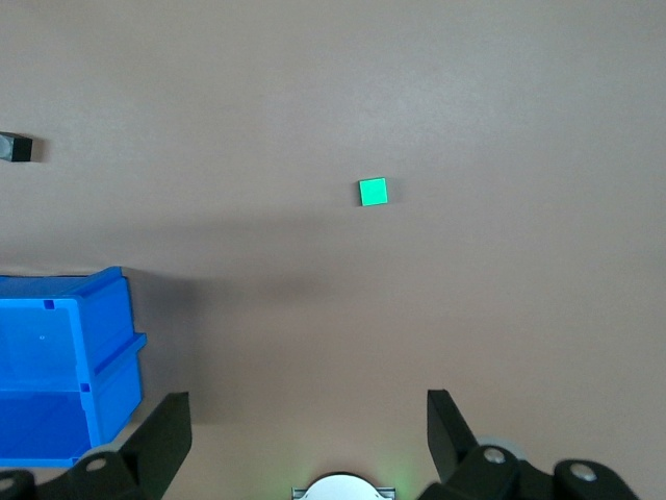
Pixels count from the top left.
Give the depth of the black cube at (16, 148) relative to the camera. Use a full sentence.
The black cube at (16, 148) is at a depth of 57.2 centimetres.
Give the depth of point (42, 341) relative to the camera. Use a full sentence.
Point (42, 341) is at a depth of 67.2 centimetres.
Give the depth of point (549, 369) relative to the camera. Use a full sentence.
Point (549, 369) is at a depth of 64.7 centimetres.
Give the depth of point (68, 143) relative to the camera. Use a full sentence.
Point (68, 143) is at a depth of 59.7 centimetres.
